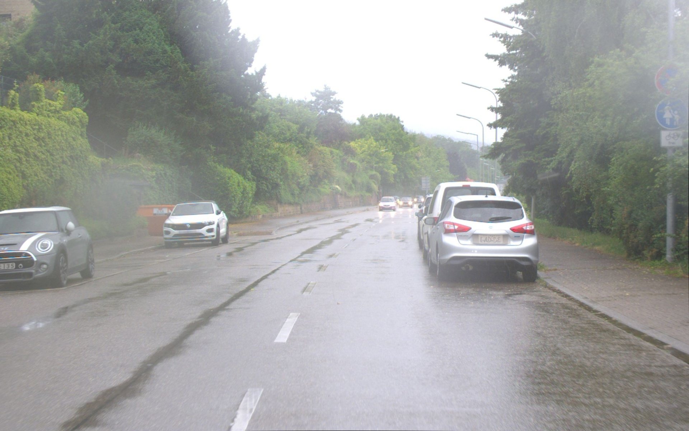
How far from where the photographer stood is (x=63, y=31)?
65.7 m

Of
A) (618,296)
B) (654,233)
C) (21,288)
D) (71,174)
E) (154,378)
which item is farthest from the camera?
(71,174)

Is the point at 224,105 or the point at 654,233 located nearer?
the point at 654,233

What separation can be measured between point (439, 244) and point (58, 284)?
7.66 metres

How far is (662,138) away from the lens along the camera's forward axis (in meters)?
23.9

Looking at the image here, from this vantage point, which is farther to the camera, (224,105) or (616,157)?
(224,105)

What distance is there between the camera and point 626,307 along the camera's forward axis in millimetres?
16215

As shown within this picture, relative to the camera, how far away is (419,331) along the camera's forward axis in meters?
13.5

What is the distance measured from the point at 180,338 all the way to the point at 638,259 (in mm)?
13972

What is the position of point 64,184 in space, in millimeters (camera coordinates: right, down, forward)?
(-8132, -765, 35929)

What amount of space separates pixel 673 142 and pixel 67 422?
1697 cm

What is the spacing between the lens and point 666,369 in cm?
1078

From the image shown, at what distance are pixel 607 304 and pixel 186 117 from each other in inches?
1937

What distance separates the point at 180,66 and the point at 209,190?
651 centimetres

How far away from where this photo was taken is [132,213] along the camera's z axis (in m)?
43.7

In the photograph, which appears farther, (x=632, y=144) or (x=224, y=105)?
(x=224, y=105)

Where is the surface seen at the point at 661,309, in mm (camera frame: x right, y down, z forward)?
(4114, 1263, 15845)

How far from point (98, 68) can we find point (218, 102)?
252 inches

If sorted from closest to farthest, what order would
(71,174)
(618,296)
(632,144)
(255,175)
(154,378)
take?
(154,378), (618,296), (632,144), (71,174), (255,175)

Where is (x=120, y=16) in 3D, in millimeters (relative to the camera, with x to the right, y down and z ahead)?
(-11050, -9602, 61228)

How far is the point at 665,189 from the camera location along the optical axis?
24.2m

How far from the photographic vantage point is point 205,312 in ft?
51.1

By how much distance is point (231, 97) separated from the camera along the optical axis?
64137 millimetres
